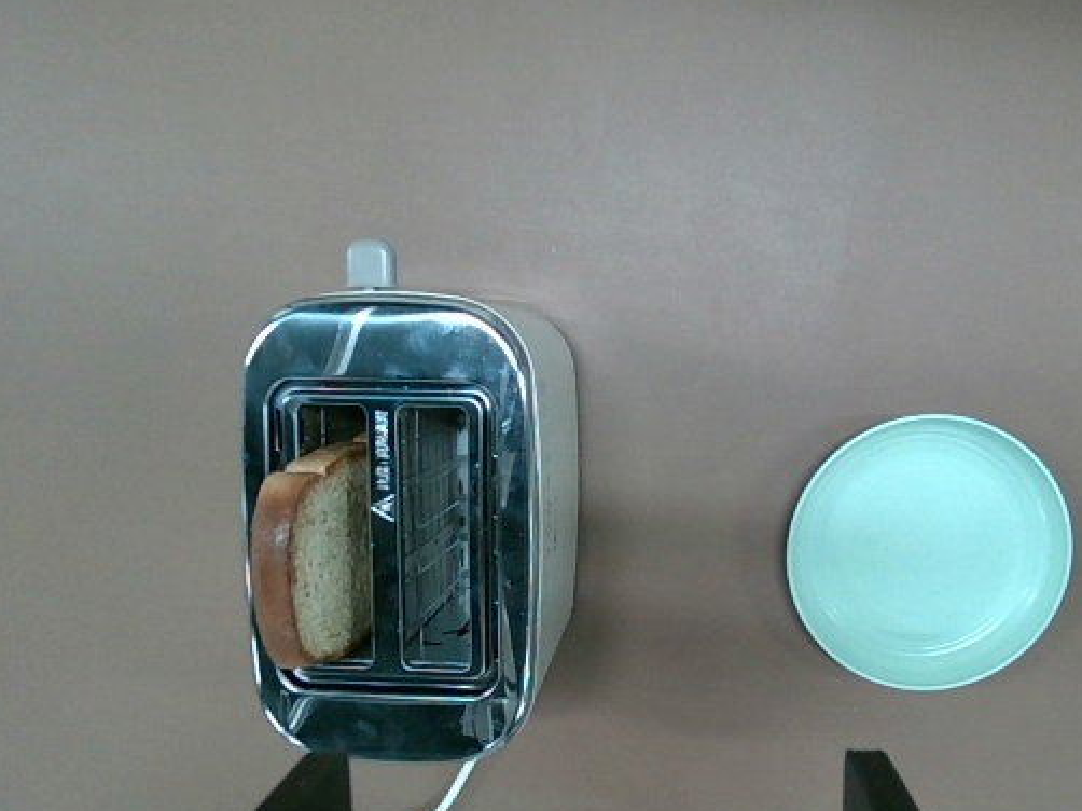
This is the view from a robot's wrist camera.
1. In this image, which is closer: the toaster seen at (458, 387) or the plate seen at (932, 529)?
The toaster is nearer the lens.
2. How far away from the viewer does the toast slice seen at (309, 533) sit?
That's 40.0 cm.
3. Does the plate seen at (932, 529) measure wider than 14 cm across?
Yes.
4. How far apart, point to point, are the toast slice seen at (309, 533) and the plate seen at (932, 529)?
41.3 cm
